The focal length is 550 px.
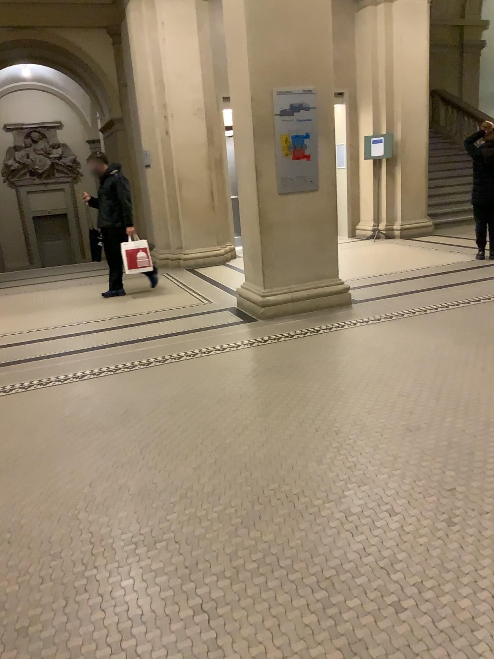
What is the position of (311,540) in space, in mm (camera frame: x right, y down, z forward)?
(253, 843, 2107)

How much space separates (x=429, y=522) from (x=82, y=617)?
4.35 feet

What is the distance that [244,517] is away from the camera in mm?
2279

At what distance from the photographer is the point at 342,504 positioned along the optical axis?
91.0 inches

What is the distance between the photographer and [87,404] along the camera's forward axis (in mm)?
3588

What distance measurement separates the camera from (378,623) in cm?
170

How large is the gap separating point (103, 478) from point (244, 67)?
3.76 m

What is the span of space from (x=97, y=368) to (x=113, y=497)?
6.23 feet

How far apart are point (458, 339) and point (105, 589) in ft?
10.5

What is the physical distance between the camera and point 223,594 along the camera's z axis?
73.7 inches

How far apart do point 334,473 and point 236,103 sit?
3584 mm

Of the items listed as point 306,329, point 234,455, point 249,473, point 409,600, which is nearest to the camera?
point 409,600

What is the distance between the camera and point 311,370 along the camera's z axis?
151 inches

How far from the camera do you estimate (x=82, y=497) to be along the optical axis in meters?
2.52

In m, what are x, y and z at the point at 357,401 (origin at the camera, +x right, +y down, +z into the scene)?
(0.67, 0.48, 3.28)

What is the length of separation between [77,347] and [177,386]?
1.45 m

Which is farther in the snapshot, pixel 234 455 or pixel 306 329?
pixel 306 329

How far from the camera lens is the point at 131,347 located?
15.5ft

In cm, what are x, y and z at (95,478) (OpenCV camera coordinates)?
(-74, 76, 266)

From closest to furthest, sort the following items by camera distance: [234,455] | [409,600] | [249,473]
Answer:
[409,600]
[249,473]
[234,455]

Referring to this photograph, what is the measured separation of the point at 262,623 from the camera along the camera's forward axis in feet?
5.73
